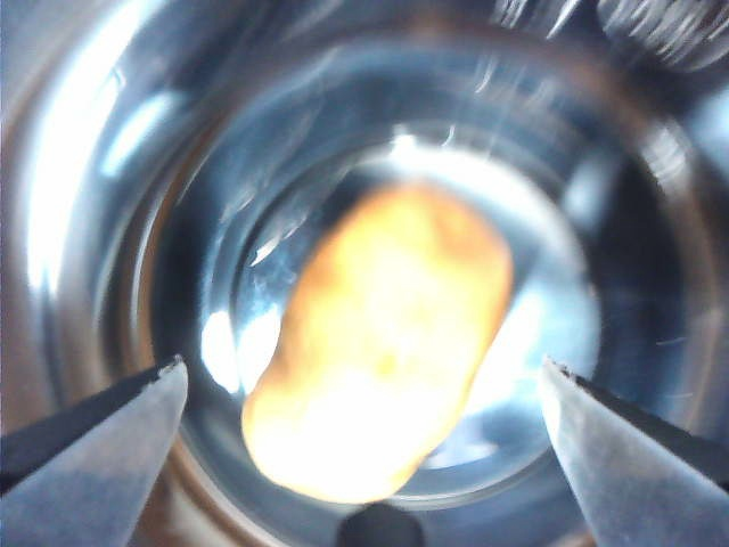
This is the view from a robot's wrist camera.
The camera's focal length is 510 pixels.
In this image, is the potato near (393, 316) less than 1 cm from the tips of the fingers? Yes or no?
No
